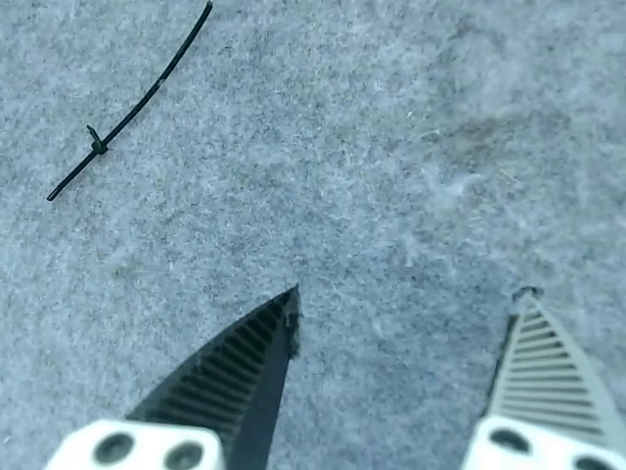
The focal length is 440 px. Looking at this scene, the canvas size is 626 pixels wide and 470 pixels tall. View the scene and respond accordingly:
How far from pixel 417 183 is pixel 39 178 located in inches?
6.74

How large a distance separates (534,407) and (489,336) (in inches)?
1.76

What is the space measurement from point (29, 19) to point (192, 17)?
4.08 inches

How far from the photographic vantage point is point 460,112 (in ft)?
0.447

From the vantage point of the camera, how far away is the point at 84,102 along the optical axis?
0.653 feet

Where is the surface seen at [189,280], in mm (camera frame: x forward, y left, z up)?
(167, 46, -17)

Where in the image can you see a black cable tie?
[130,115]

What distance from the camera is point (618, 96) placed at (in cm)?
12.1

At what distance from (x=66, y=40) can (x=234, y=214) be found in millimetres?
130

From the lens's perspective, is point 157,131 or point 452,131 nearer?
point 452,131

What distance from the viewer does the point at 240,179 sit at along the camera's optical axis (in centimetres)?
16.4

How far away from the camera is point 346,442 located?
0.137 meters

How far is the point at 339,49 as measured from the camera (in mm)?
155

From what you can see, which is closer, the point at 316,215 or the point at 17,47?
the point at 316,215

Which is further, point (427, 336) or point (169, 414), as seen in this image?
point (427, 336)

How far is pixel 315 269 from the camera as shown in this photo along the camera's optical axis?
14.8 cm

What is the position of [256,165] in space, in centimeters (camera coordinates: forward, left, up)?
(16.2, 2.0, 2.5)

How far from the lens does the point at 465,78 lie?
13.7cm
